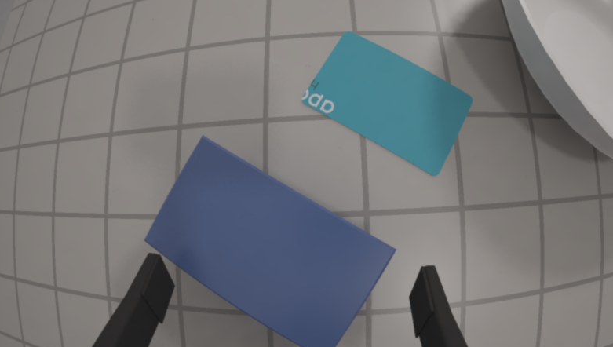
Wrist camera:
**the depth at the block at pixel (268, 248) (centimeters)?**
Around 12.3 centimeters

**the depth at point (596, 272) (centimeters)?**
Around 15.2 centimeters

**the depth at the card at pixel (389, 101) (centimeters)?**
Around 18.0 centimeters

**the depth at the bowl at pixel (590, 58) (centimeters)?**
Around 16.8 centimeters

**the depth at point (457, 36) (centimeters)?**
Around 18.3 centimeters

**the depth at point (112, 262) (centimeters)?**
Around 18.2 centimeters

